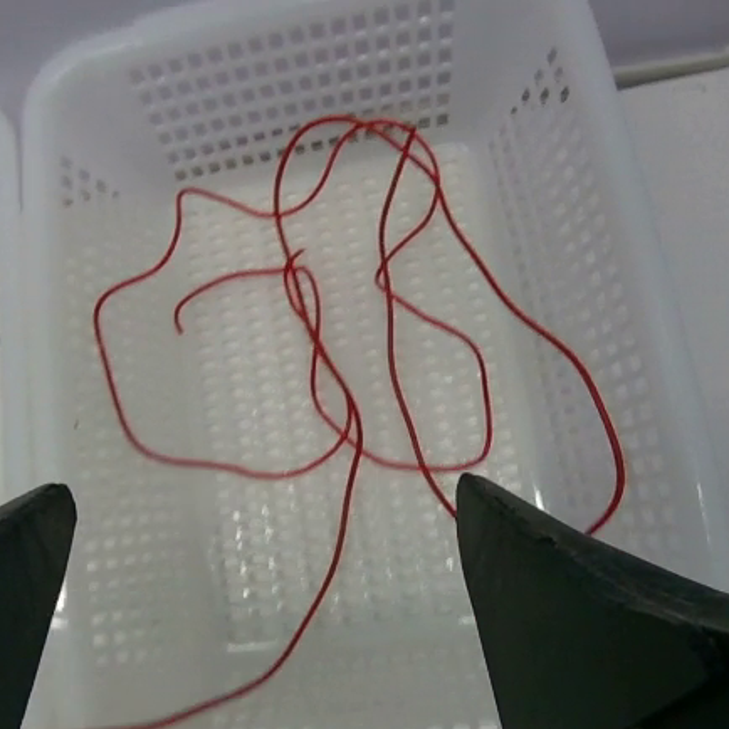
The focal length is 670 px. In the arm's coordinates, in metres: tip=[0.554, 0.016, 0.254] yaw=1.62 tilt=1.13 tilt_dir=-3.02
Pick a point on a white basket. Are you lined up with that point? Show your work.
White basket: pixel (199, 566)
Where the gripper would land, going straight down: (340, 543)
Offset right in the picture ~ -0.078 m
Offset up in the picture ~ -0.011 m
Picture right, in the arm's axes = (cos(yaw), sin(yaw)) = (cos(1.62), sin(1.62)) = (-0.049, 0.999)
Picture up, in the arm's axes = (-sin(yaw), cos(yaw)) = (-0.999, -0.049)
Move = offset right * picture right + offset up * picture up = -0.078 * (-0.049, 0.999) + (-0.011) * (-0.999, -0.049) = (0.015, -0.077) m
Goal = tip + move = (0.554, 0.016) + (0.015, -0.077) = (0.569, -0.061) m
Length of the move = sqrt(0.015**2 + (-0.077)**2) = 0.078 m
Lined up (within 0.02 m)? 0.078 >= 0.02, so no
